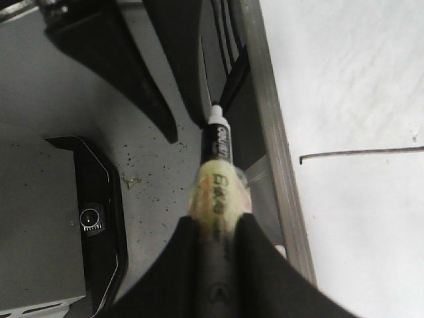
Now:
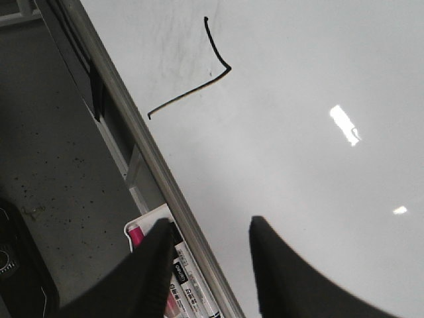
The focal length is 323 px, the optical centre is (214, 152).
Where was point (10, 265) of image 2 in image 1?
[98, 226]
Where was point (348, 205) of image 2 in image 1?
out of view
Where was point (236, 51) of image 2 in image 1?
out of view
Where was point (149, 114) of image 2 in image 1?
[302, 157]
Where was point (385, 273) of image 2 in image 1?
out of view
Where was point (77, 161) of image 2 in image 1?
[181, 146]
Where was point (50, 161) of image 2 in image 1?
[157, 138]
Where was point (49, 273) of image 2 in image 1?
[126, 242]
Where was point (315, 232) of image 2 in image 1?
out of view
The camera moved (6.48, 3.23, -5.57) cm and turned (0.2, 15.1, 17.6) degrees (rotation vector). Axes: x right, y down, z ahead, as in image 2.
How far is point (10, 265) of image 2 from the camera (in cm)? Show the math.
Match in image 1: (98, 226)
Lens distortion: small
Without the rotation = (98, 226) rotated by (-0.2, -15.1, -17.6) degrees = (24, 287)
Parallax in y = 287 - 265 = 22 px
Pixels from centre = 287 - 152 = 135 px
Depth = (focal length · move down - pixels from centre · move ahead) / parallax = (323 · 3.23 - 135 · (-5.57)) / 22 = (1043.29 - (-751.95)) / 22 = 1795.24 / 22 = 81.6 cm
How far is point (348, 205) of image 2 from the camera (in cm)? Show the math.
Match in image 1: out of view, so can't triangulate
Depth by eye ≈ 24.9 cm
